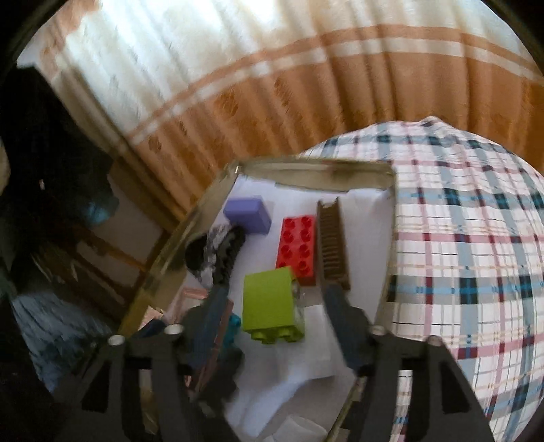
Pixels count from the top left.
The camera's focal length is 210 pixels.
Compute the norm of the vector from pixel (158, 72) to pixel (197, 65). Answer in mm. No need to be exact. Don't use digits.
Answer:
One hundred fifty-seven millimetres
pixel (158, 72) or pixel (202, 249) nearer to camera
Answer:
Pixel (202, 249)
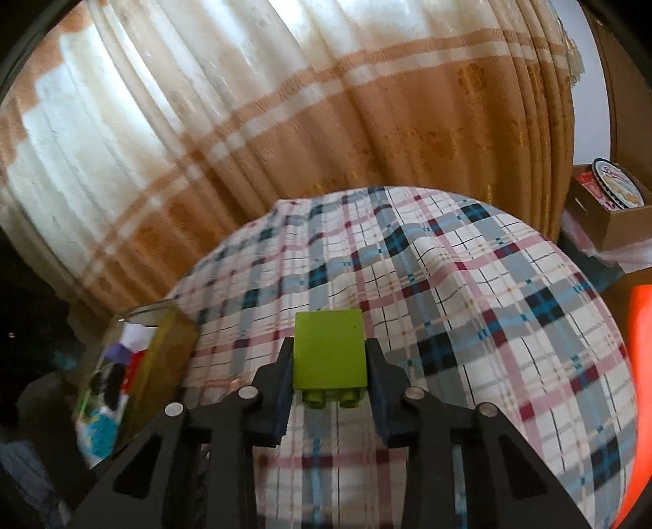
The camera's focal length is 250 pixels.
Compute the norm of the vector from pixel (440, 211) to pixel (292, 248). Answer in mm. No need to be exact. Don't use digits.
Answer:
One hundred sixty-two millimetres
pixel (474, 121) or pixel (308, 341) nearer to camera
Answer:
Pixel (308, 341)
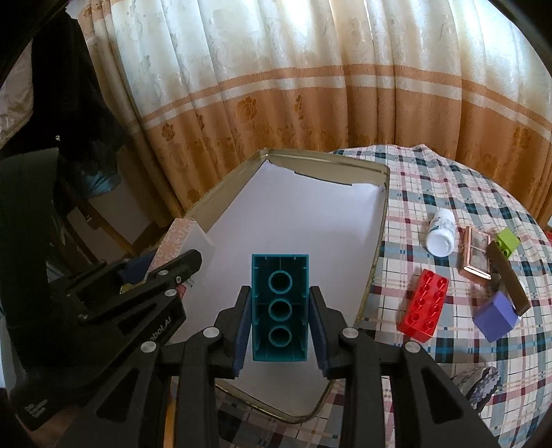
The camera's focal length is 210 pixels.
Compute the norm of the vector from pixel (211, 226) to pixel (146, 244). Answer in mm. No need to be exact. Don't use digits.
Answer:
One thousand two hundred twenty-seven millimetres
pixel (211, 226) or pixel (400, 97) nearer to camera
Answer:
Pixel (211, 226)
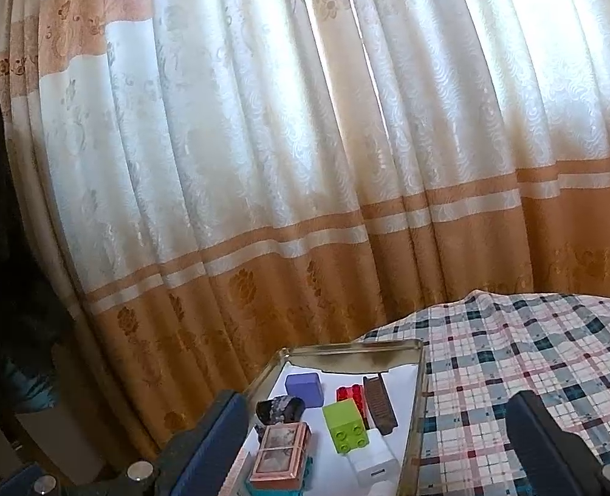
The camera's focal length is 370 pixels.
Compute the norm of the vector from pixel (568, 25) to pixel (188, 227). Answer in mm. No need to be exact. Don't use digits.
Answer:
Nine hundred ninety-six millimetres
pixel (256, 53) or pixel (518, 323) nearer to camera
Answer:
Pixel (518, 323)
